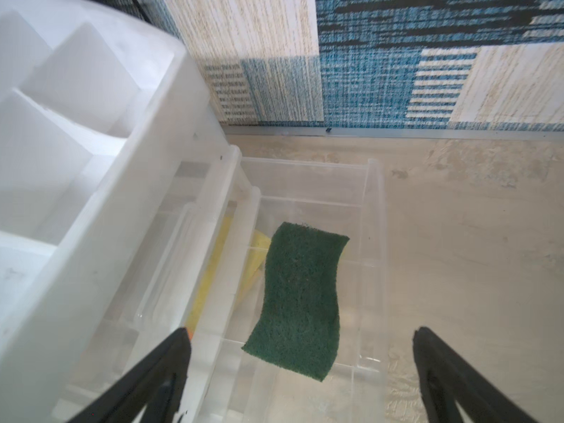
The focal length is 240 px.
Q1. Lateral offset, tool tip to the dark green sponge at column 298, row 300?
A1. left by 0.2 inches

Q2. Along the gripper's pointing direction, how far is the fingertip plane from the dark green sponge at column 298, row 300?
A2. about 3.3 inches

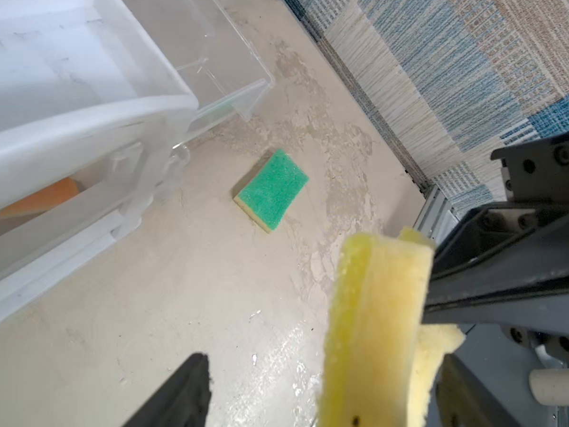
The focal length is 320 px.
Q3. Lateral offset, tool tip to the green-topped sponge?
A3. left by 3.3 inches

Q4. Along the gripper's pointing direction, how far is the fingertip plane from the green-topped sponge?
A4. about 14.4 inches

